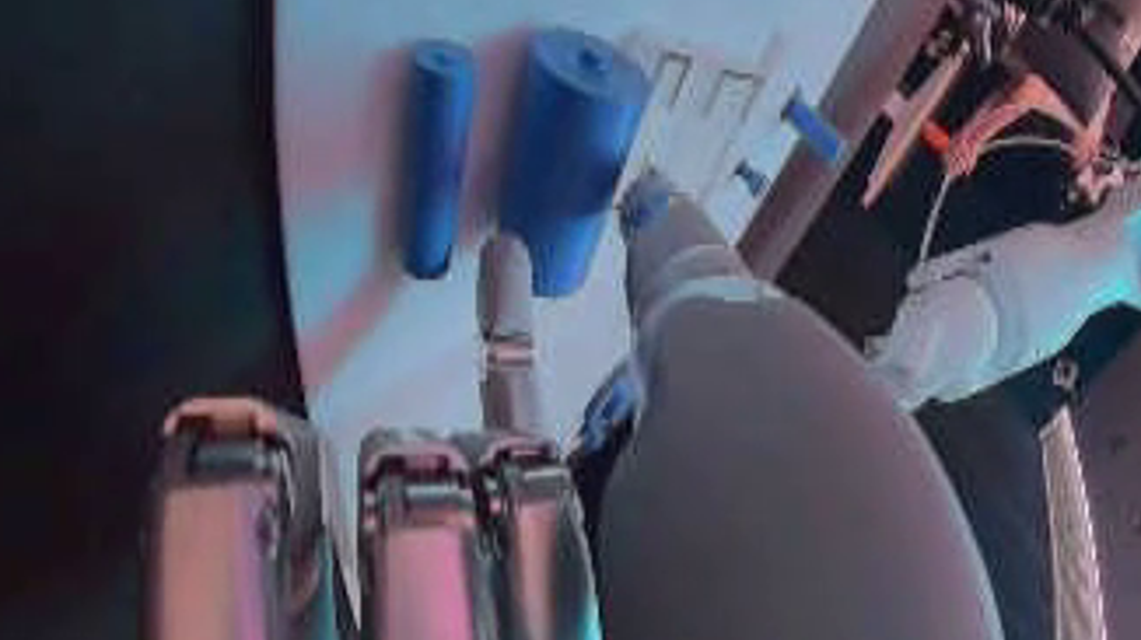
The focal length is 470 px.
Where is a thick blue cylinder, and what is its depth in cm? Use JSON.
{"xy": [568, 155], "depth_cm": 11.6}
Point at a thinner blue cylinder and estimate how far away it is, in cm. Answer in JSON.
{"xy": [435, 155], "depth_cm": 9.8}
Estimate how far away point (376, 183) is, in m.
0.108
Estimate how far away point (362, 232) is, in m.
0.114
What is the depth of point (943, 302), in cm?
37.4
